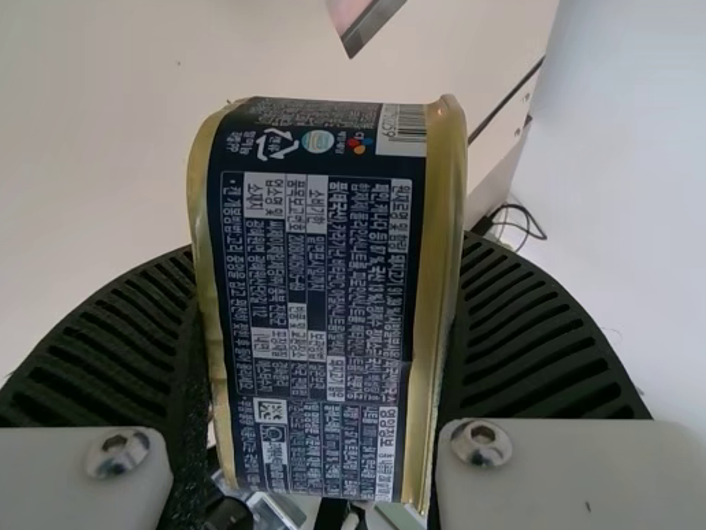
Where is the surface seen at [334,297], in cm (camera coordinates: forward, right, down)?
(10.0, -0.3, 0.6)

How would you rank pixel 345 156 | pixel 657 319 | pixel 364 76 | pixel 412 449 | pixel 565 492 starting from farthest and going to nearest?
1. pixel 657 319
2. pixel 364 76
3. pixel 412 449
4. pixel 345 156
5. pixel 565 492

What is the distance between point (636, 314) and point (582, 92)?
51.4 centimetres

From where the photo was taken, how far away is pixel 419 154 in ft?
0.298

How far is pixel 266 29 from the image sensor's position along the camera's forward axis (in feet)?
0.784

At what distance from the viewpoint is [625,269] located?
3.133 ft

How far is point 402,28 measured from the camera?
0.329 meters

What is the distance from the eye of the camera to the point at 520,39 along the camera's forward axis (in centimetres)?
52.1

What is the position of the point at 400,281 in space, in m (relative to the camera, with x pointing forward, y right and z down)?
(0.098, 0.009, 0.003)

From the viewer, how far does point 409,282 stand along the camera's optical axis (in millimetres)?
98

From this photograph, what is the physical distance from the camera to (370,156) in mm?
92

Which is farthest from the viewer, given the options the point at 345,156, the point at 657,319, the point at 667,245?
the point at 657,319

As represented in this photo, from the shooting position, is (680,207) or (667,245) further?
(667,245)

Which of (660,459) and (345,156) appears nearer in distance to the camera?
(660,459)

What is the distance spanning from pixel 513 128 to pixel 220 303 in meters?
0.772

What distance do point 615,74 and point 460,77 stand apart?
32.8 centimetres

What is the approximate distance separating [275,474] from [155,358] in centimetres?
4.3

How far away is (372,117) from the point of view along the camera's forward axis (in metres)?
0.099

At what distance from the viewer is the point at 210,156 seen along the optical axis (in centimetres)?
9.4

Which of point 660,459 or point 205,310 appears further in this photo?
point 205,310

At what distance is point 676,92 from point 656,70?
1.50 inches

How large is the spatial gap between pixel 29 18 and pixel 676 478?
7.65 inches

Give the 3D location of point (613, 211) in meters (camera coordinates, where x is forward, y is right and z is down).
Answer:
(0.870, 0.435, -0.089)
